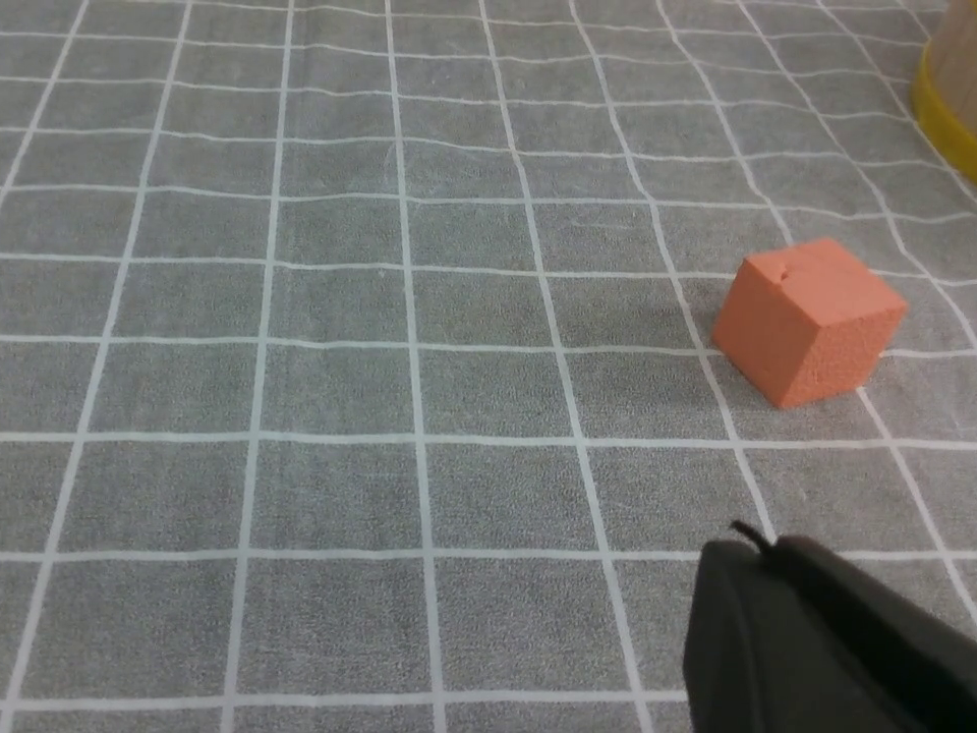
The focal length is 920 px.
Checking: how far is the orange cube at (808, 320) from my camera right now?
266 millimetres
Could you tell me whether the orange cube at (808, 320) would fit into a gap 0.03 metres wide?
nope
